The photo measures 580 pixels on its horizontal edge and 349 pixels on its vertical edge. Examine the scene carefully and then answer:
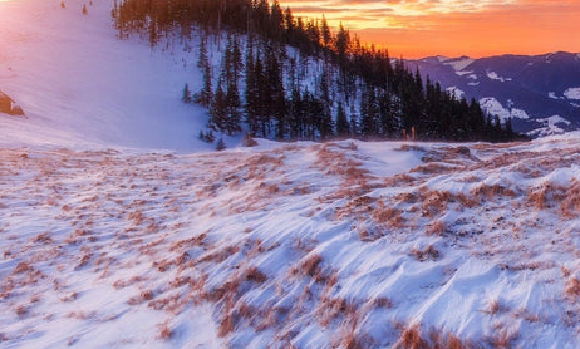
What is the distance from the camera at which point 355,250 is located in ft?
20.9

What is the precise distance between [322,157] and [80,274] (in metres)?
6.67

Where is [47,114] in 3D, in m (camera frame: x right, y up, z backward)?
(-21.21, 5.71, -45.03)

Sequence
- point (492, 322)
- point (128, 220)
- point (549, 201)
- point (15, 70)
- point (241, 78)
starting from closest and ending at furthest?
point (492, 322), point (549, 201), point (128, 220), point (15, 70), point (241, 78)

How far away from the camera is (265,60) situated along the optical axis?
245 feet

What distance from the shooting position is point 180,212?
11.8 meters

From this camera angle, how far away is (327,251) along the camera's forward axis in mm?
6526

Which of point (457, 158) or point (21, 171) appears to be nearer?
point (457, 158)

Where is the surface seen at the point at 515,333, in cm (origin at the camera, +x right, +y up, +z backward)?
(204, -141, -412)

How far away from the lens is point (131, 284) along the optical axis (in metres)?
8.14

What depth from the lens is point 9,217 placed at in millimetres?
12843

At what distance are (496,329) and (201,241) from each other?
5.71 metres

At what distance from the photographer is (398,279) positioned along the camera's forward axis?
5403mm

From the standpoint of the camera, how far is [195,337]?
6.15 metres

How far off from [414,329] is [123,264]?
6146 mm

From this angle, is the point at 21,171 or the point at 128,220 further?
the point at 21,171

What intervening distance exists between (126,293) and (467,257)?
205 inches

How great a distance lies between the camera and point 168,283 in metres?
7.74

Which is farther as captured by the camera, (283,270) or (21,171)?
(21,171)

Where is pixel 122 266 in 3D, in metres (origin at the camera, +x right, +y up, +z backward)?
(-2.85, -1.55, -9.07)

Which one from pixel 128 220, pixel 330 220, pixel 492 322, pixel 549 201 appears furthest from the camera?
pixel 128 220

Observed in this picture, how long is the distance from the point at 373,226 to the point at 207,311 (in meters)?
2.49

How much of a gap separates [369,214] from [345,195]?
1.43 meters
